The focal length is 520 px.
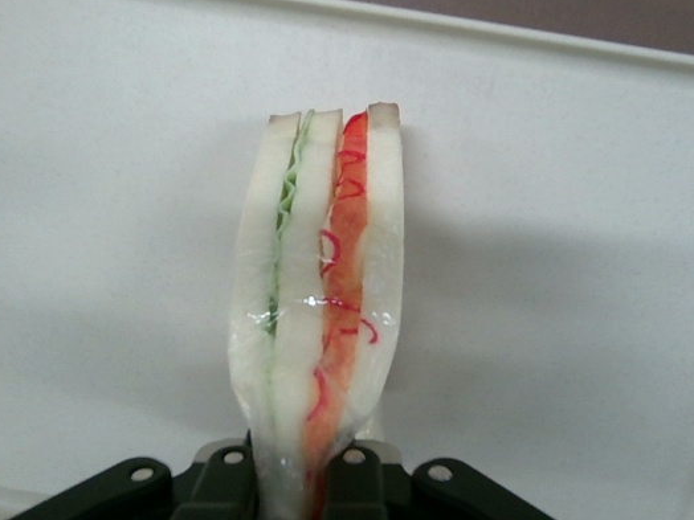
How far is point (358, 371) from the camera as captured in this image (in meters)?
0.125

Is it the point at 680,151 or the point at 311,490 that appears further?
the point at 680,151

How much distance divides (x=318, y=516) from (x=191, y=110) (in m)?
0.165

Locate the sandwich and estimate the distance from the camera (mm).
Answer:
(321, 314), 127 mm

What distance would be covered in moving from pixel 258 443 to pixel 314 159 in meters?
0.082

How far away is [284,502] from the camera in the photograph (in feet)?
0.375

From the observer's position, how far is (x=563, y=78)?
203mm

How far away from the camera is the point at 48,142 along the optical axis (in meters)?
0.217

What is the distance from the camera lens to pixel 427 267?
223 mm

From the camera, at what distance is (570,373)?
23.2 cm

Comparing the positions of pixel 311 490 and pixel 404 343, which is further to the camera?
pixel 404 343

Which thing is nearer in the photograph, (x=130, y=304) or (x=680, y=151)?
(x=680, y=151)

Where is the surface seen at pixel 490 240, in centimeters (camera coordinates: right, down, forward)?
(6.1, -0.9, 21.9)

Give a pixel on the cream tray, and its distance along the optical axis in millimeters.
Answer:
(80, 193), 222 millimeters

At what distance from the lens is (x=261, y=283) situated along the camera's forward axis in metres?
0.133

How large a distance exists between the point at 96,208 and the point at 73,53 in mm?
64

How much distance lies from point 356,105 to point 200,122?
65 mm

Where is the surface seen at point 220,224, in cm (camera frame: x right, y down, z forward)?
(-5.5, -1.6, 22.3)

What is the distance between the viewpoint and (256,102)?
210mm
